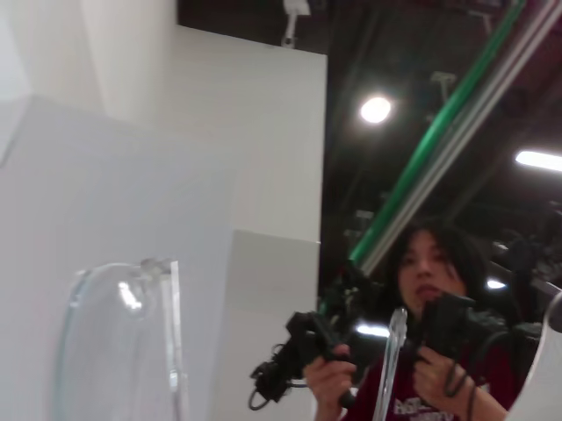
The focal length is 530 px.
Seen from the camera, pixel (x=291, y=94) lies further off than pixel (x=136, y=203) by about 5 feet.
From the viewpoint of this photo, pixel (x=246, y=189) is 7 feet away.
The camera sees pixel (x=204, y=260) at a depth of 3 feet.
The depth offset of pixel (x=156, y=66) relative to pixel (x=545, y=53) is -4 feet.
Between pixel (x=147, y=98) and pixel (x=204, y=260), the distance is 4 feet.
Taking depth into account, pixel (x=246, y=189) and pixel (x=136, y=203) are 4 feet apart.
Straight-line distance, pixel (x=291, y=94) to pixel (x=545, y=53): 6 feet.
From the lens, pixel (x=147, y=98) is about 7 feet away.
